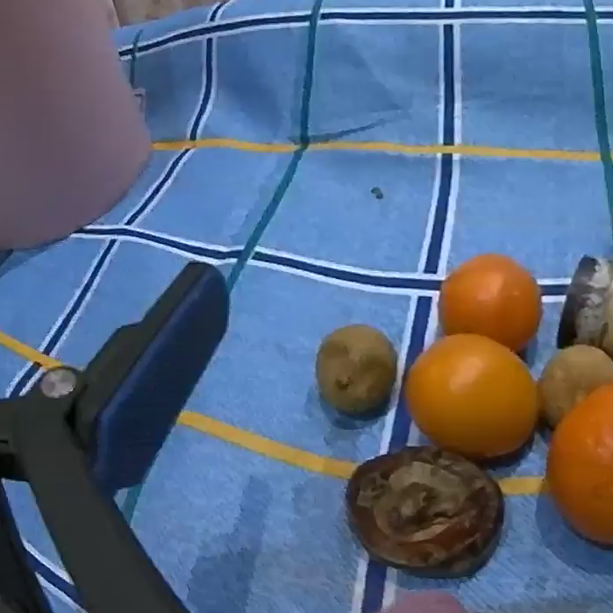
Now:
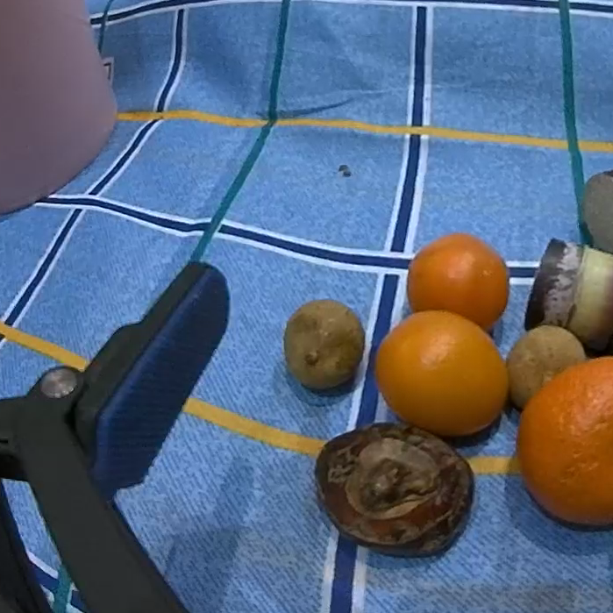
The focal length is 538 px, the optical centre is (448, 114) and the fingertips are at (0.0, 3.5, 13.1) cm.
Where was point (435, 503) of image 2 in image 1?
[464, 525]
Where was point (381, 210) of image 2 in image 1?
[414, 231]
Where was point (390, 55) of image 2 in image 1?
[419, 75]
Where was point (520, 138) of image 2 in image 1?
[552, 152]
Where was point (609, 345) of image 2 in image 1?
out of view
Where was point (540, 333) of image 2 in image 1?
[572, 352]
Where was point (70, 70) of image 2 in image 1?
[100, 102]
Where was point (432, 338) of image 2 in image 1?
[461, 360]
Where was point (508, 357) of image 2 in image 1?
[540, 377]
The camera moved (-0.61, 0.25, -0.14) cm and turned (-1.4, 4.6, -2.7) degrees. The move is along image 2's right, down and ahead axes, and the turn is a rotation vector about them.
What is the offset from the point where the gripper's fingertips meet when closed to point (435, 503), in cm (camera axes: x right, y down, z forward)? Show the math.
Match in image 1: (464, 525)
Lens distortion: significant, but it mostly cancels in the depth
Without the rotation = (464, 525) rotated by (1.4, -4.6, 2.7) degrees = (402, 505)
Parallax in x = 402 - 435 = -33 px
Pixels from centre = 402 - 448 = -46 px
Depth = (focal length * move right - pixels from centre * move ahead) / parallax = (538 * (-0.61) - (-46) * (-0.14)) / (-33) = (-328.18 - 6.44) / (-33) = -334.62 / (-33) = 10.1 cm
Right of the camera ~ -0.3 cm
Down from the camera ~ 9.0 cm
From the fingertips = (right, down, depth) - fingertips = (-0.3, 9.0, 10.1) - (0.0, 3.5, 13.1) = (-0.3, 5.5, -3.0) cm
Would the fingertips close on that exact spot? no
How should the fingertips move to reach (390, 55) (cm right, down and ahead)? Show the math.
Match in image 1: (419, 75)
Lens distortion: small
Without the rotation = (419, 75) rotated by (1.4, -4.6, 2.7) degrees = (378, 59)
Parallax in x = 378 - 390 = -12 px
Pixels from centre = 378 - 448 = -70 px
Depth = (focal length * move right - pixels from centre * move ahead) / parallax = (538 * (-0.61) - (-70) * (-0.14)) / (-12) = (-328.18 - 9.8) / (-12) = -337.98 / (-12) = 28.2 cm
Right of the camera = (x - centre x) * depth / focal length = (390 - 448) * 28.2 / 538 = -3.0 cm
Down from the camera = (y - centre y) * depth / focal length = (55 - 114) * 28.2 / 538 = -3.1 cm
From the fingertips = (right, down, depth) - fingertips = (-3.0, -3.1, 28.2) - (0.0, 3.5, 13.1) = (-3.0, -6.6, 15.1) cm
Would the fingertips close on that exact spot? no
